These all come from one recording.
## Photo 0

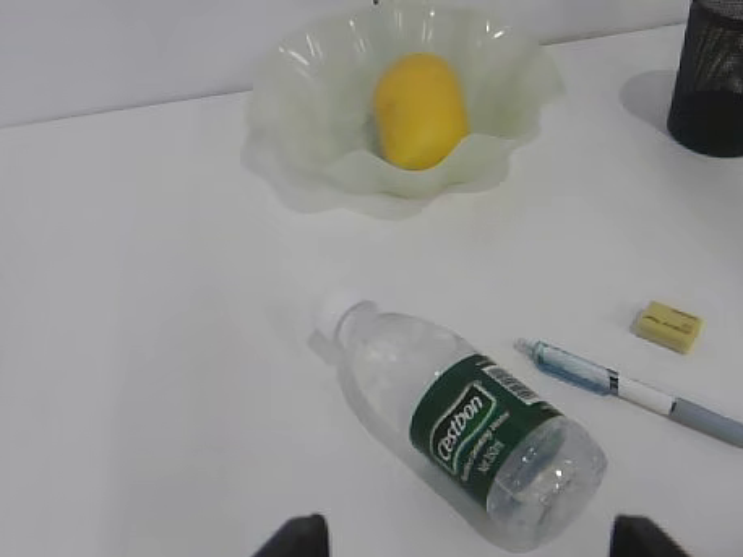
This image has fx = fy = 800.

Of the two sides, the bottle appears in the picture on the right.
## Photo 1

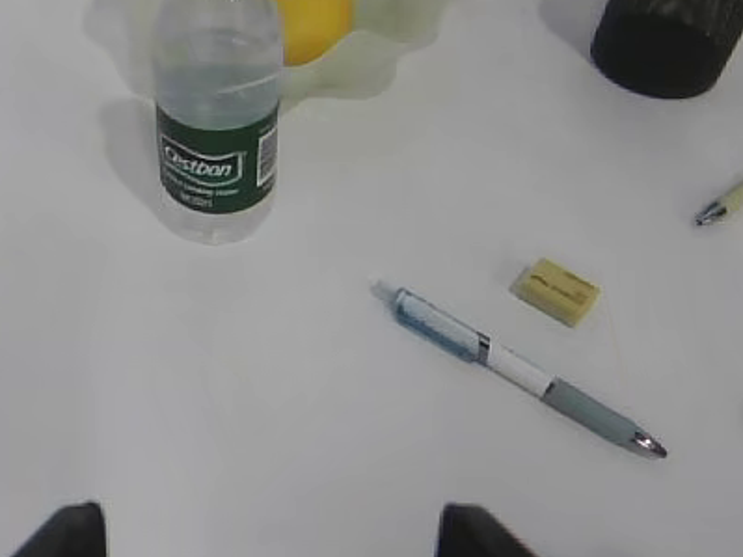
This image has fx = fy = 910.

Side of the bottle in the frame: left.
